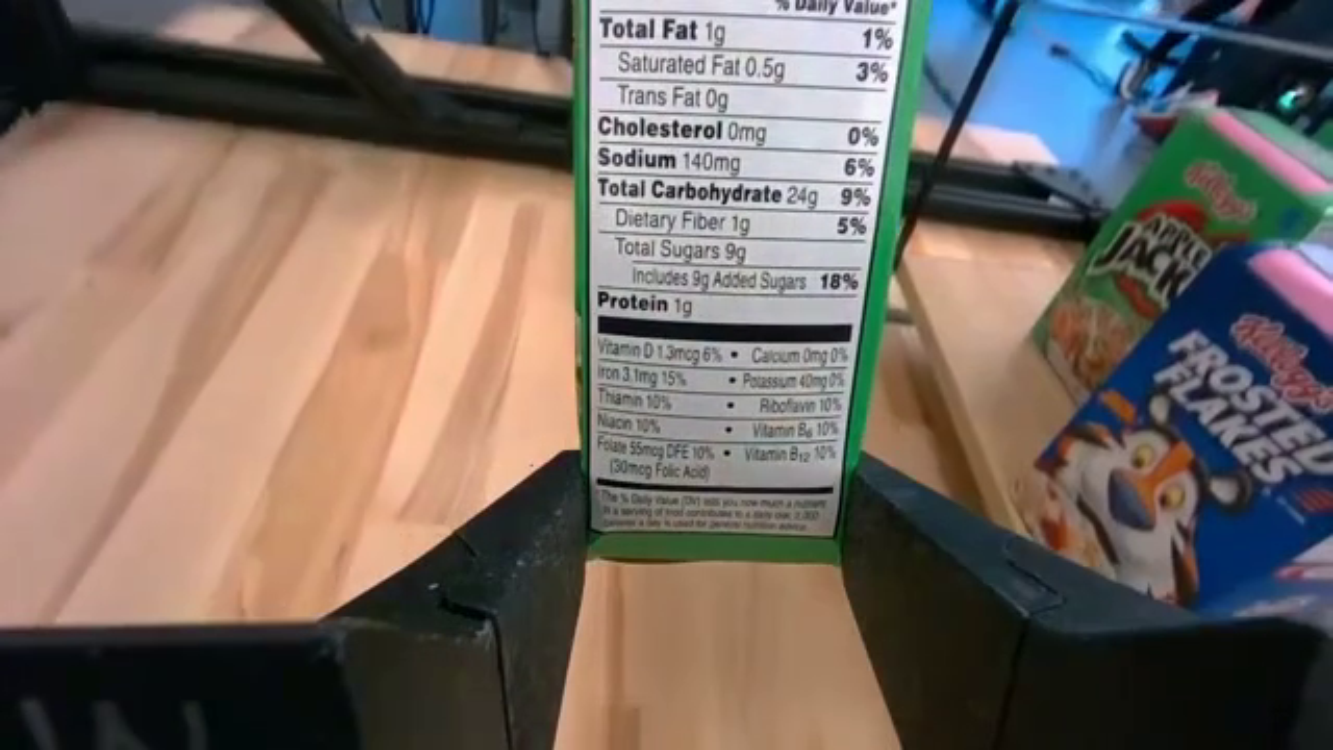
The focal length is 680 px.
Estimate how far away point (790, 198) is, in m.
0.084
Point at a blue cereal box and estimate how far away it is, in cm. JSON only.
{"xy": [1177, 488], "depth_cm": 19.6}
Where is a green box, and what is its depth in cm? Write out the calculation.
Position in the image: (746, 94)
Edge pixels: (577, 281), (888, 281)
Size in the image = 888 - 577 = 311 px
True size ≈ 4.0 cm
Distance = focal length * true size / size in the image = 680 * 4.0 / 311 = 8.7 cm
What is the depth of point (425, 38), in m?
0.579
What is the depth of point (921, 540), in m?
0.076
